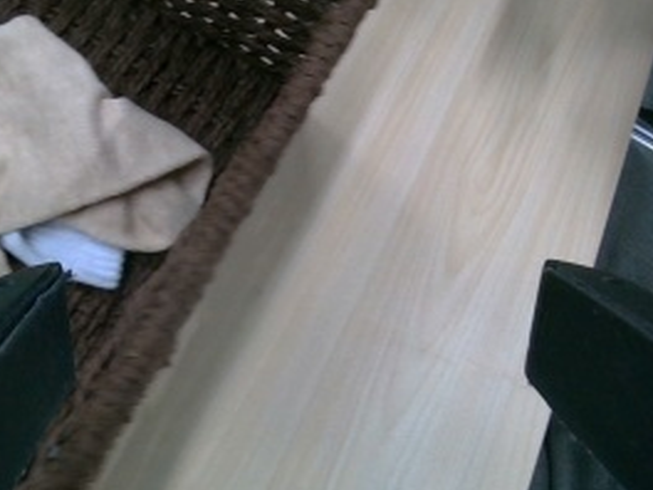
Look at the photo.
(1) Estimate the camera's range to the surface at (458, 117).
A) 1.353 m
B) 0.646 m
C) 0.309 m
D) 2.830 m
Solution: C) 0.309 m
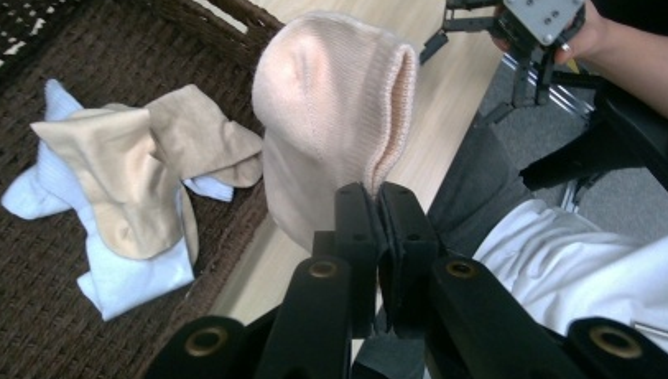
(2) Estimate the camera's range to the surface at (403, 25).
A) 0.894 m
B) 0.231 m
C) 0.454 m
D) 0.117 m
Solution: C) 0.454 m
